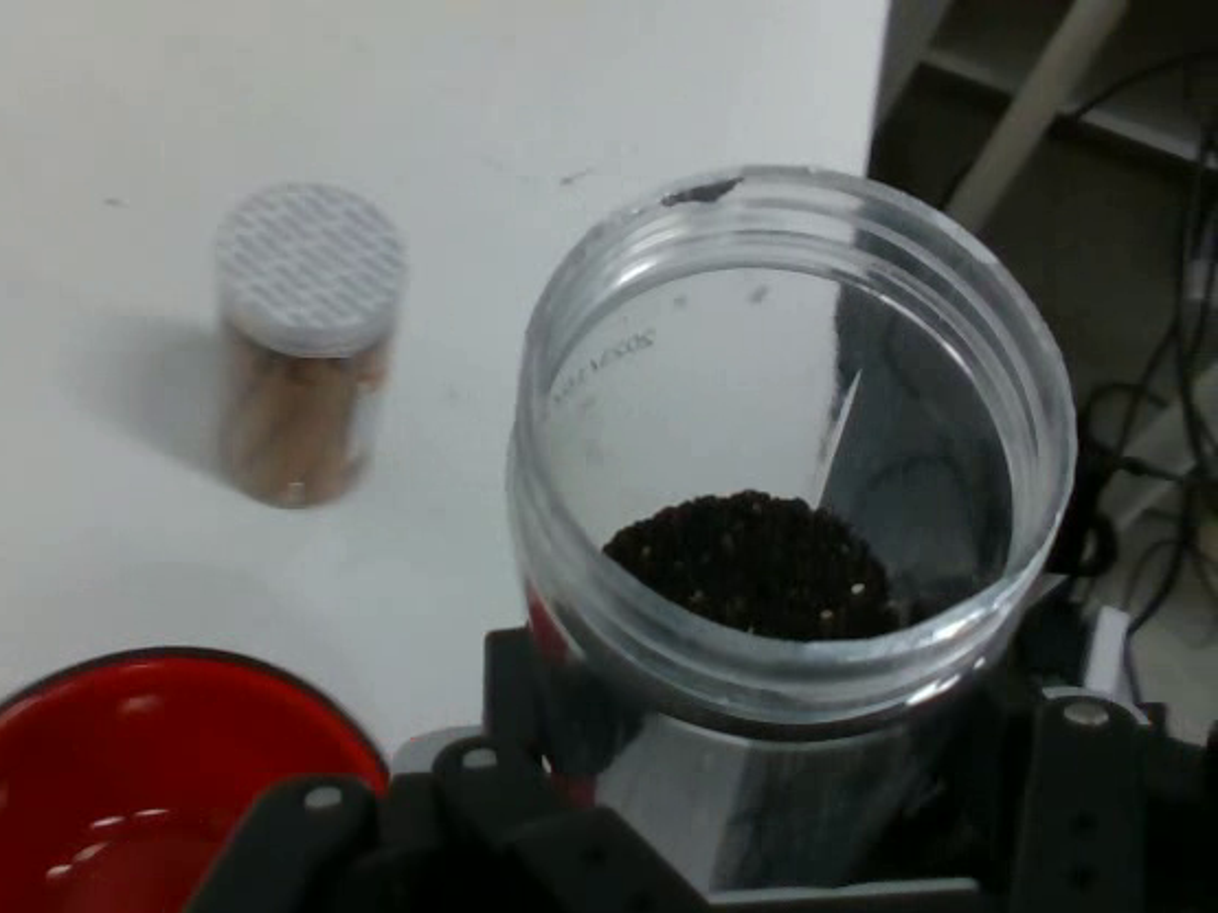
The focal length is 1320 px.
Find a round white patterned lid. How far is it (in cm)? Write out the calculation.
Pixel: (308, 253)
Opposite edges: (218, 271), (404, 271)
Span in the image = 404 - 218 = 186 px
Real span ~ 6.1 cm
Depth = focal length * real span / span in the image = 1320 * 6.1 / 186 = 43.3 cm
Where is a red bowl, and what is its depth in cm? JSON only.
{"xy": [64, 832], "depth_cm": 43.2}
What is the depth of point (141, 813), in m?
0.446
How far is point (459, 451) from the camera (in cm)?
55.5
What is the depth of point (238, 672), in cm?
42.5
